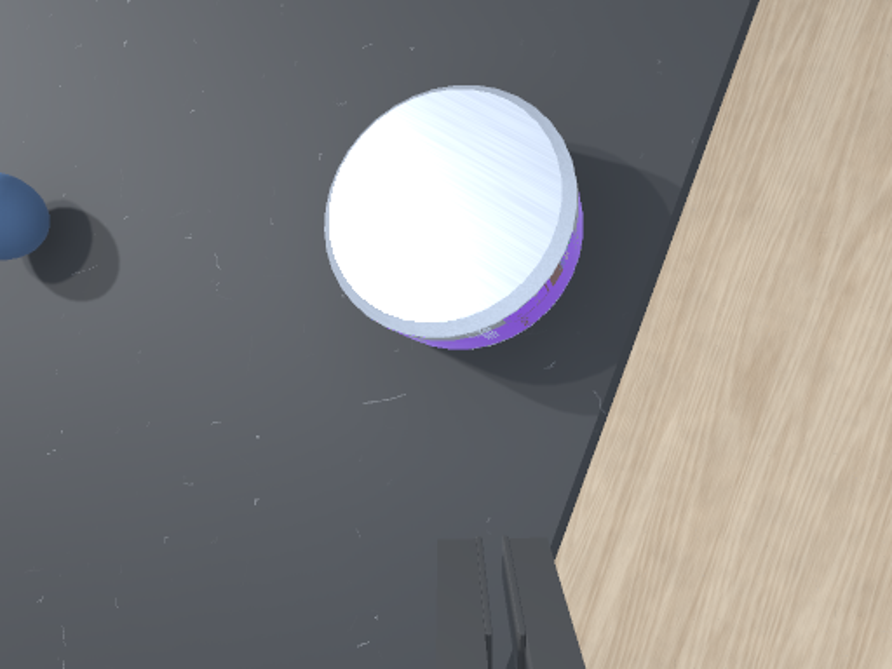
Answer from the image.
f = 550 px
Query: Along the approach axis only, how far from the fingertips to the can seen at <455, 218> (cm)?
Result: approximately 6.2cm
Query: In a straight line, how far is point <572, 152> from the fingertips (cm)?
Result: approximately 14.1cm
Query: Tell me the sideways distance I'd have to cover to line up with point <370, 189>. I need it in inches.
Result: 1.4in to the left
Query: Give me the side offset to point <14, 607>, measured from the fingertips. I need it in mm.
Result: 200mm to the left
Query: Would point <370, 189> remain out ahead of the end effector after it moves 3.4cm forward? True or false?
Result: true
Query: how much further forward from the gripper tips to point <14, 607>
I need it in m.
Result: approximately 0.092m
